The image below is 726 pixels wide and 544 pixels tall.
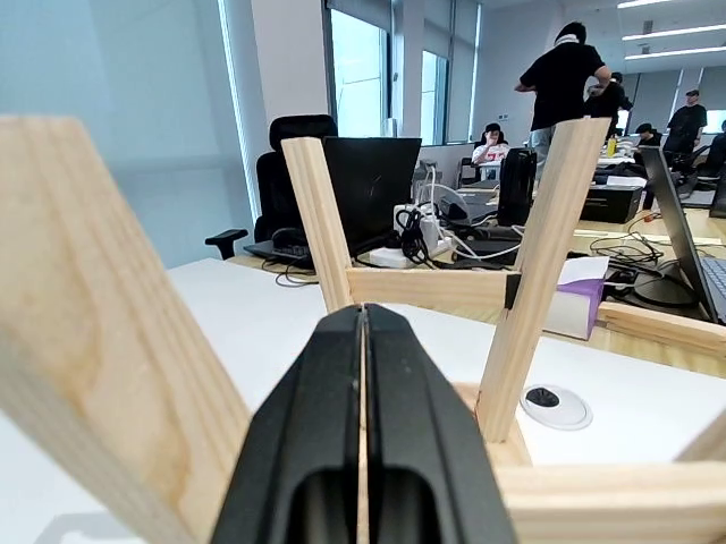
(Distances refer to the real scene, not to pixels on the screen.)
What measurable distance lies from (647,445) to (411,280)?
0.23 meters

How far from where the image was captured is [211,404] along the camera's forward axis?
126mm

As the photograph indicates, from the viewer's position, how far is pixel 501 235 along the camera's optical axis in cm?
81.4

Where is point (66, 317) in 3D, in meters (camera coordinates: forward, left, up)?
(0.086, 0.074, -0.006)

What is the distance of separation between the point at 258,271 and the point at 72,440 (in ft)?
2.06

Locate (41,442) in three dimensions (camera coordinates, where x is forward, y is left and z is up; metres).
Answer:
(0.093, 0.088, -0.041)

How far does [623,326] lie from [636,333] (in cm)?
1.5

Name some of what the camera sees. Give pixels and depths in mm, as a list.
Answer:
- crossbar [432, 286]: 233 mm

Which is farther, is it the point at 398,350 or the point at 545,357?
the point at 545,357

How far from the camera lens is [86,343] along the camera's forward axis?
0.09 m

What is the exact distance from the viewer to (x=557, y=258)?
0.648 ft

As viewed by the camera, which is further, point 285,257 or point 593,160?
point 285,257

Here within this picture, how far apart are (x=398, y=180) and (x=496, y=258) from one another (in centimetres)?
30.5

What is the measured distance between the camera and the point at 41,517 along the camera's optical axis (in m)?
0.24

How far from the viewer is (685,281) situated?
560 mm

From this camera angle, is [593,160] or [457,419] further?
[593,160]

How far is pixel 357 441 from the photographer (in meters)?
0.06

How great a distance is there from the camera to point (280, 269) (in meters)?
0.72
